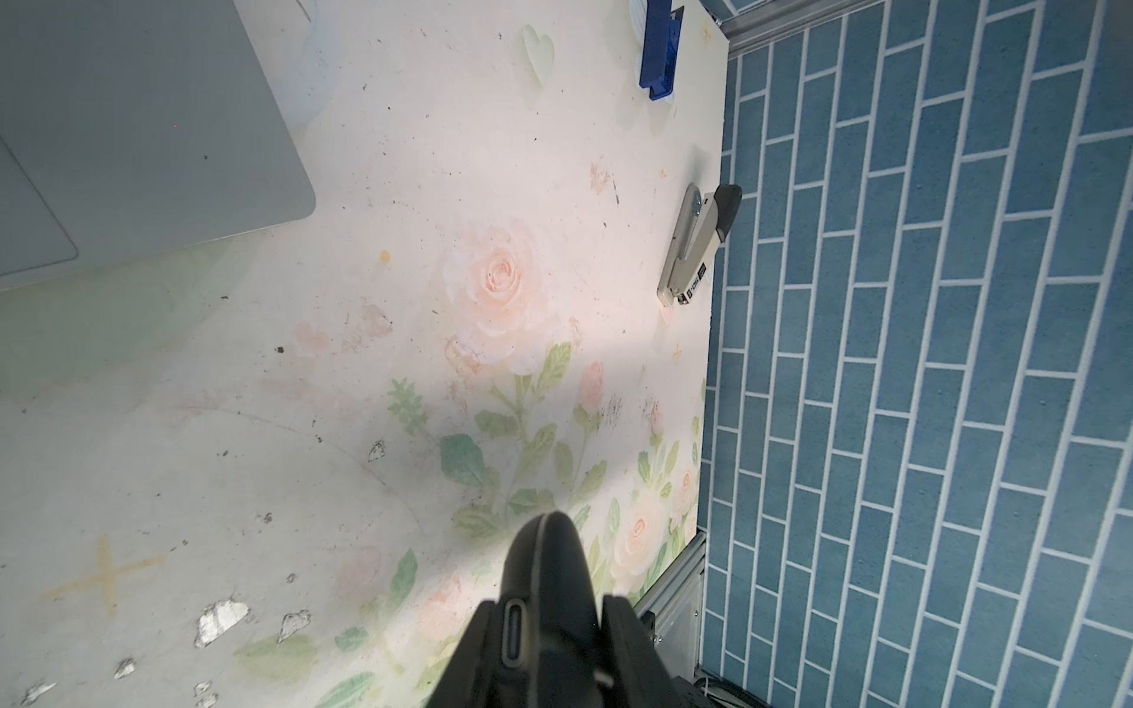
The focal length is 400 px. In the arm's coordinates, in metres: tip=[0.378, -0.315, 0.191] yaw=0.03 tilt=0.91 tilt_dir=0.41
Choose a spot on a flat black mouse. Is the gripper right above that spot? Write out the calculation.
Flat black mouse: pixel (546, 551)
Going straight down, the gripper lands at: (295, 446)
Offset right in the picture ≈ -0.003 m
Offset up in the picture ≈ 0.014 m (as if seen from straight overhead; perspective puts the point's pixel below the landing spot)
Picture right, in the arm's axes = (cos(yaw), sin(yaw)) = (cos(0.03), sin(0.03)) = (1.000, 0.030)
Picture up, in the arm's axes = (-sin(yaw), cos(yaw)) = (-0.030, 1.000)
Move = offset right × picture right + offset up × picture up = -0.003 × (1.000, 0.030) + 0.014 × (-0.030, 1.000) = (-0.003, 0.014) m
Target = tip + move = (0.378, -0.315) + (-0.003, 0.014) = (0.375, -0.301) m
Length of the move = √((-0.003)² + 0.014²) = 0.014 m
Lined up (within 0.02 m)? 0.014 < 0.02, so yes
